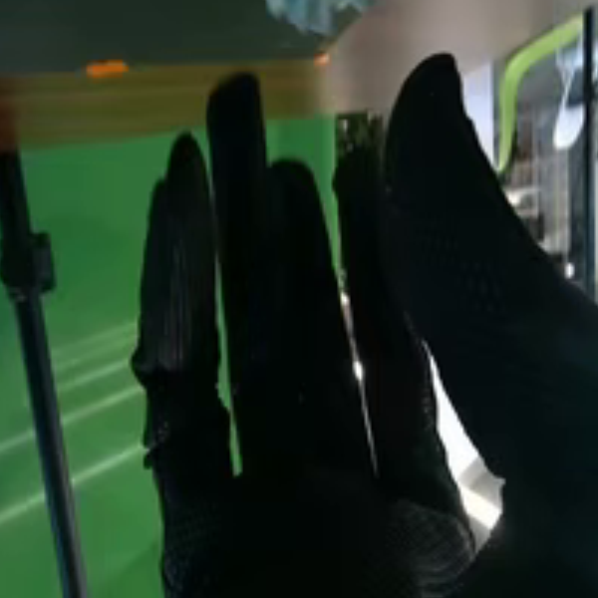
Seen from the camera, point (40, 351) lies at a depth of 0.315 m.
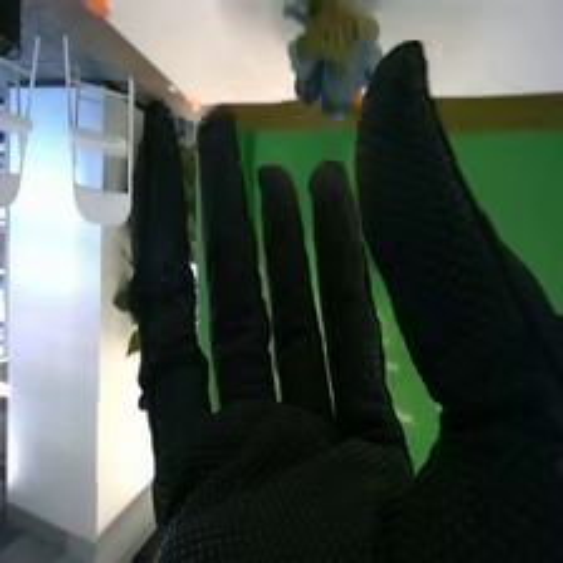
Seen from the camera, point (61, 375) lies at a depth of 2.710 m.
